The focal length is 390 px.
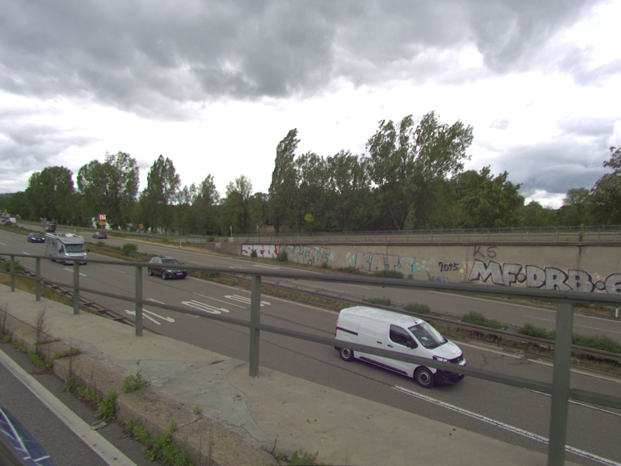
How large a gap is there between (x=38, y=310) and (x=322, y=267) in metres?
37.3

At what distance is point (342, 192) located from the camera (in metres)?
53.8

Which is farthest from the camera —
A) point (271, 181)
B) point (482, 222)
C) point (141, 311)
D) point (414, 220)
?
point (271, 181)

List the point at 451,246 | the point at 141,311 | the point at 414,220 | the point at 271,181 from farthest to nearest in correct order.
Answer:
the point at 271,181, the point at 414,220, the point at 451,246, the point at 141,311

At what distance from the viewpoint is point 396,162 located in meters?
48.9

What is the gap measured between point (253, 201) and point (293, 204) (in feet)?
80.4

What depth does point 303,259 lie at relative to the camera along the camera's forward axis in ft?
152

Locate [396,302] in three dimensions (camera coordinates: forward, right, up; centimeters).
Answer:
(2683, 599, -471)

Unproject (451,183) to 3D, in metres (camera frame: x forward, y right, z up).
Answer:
(53.01, 19.52, 6.66)

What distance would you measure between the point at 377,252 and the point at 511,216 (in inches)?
585

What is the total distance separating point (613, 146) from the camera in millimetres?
34183

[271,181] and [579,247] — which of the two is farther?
[271,181]

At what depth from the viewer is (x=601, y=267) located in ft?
88.2

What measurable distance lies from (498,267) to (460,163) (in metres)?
28.2

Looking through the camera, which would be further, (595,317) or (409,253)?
(409,253)

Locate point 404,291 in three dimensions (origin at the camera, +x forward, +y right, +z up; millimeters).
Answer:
(31504, 7691, -4668)

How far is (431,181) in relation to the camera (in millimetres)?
46700

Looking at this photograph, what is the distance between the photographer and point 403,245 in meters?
37.3

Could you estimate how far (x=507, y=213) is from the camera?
40575 mm

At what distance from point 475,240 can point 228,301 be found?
2636 cm

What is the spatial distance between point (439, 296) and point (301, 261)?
2028cm

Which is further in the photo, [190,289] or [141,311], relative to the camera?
[190,289]

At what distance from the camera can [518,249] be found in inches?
1197
